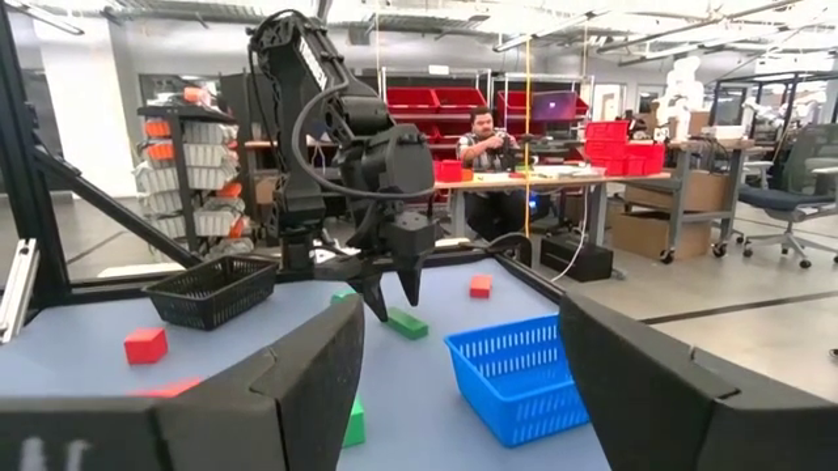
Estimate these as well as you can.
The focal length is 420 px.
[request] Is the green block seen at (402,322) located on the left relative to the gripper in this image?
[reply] yes
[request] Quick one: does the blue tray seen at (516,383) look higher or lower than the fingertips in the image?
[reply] lower
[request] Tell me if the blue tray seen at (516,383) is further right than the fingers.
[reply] yes
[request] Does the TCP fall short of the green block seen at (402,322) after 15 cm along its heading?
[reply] yes
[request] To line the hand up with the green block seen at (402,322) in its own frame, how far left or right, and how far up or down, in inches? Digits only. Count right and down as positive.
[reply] (-1.4, 9.1)
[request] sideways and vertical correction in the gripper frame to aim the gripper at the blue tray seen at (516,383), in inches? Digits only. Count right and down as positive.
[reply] (3.3, 9.0)
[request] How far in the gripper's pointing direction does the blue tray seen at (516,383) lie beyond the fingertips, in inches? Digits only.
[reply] 9.6
